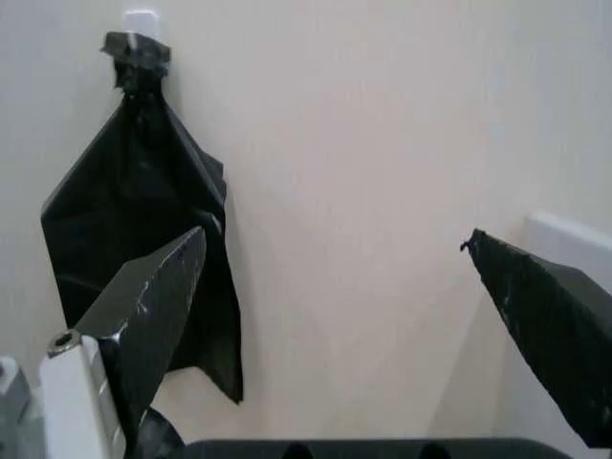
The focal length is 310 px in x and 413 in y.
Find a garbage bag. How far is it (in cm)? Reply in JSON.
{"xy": [143, 184], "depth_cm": 47.4}
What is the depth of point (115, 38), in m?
0.41
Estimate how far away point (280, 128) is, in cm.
47.4
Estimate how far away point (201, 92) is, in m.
0.46
